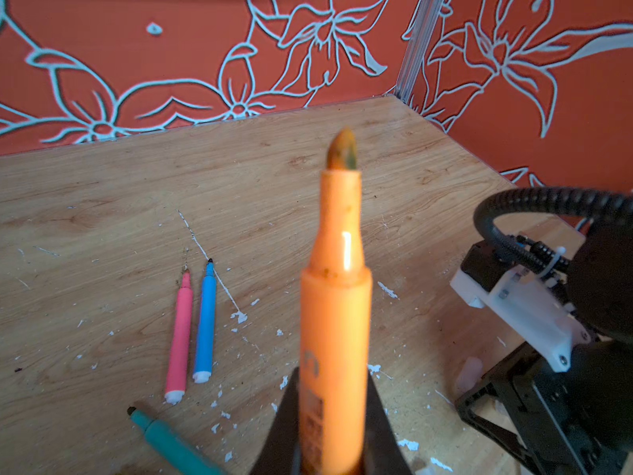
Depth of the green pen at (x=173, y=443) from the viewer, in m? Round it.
0.21
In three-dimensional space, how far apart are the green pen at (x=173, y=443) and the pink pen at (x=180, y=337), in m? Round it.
0.08
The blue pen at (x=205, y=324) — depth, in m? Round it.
0.27
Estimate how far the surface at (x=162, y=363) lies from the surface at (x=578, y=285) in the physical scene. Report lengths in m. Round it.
0.31
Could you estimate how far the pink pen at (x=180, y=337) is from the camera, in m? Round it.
0.26
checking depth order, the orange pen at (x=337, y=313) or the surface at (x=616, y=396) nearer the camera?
orange pen at (x=337, y=313)
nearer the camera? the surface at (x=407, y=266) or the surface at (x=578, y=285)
surface at (x=578, y=285)
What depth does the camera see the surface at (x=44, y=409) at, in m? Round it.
0.23
